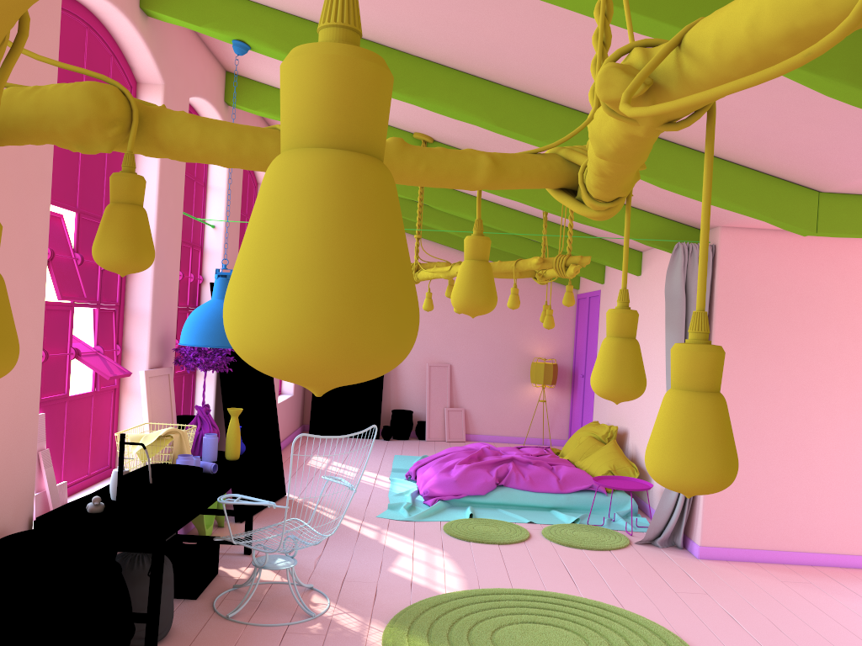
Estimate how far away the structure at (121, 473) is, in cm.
420.5
